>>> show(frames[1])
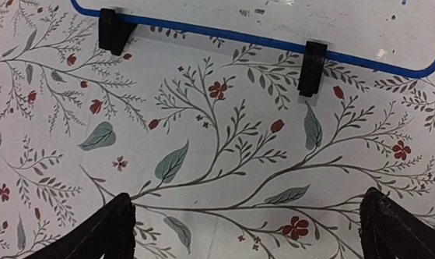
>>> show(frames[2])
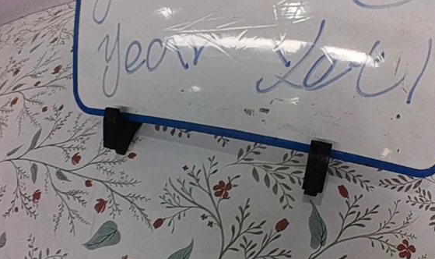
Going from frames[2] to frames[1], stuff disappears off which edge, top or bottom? top
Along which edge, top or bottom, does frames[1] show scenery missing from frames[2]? bottom
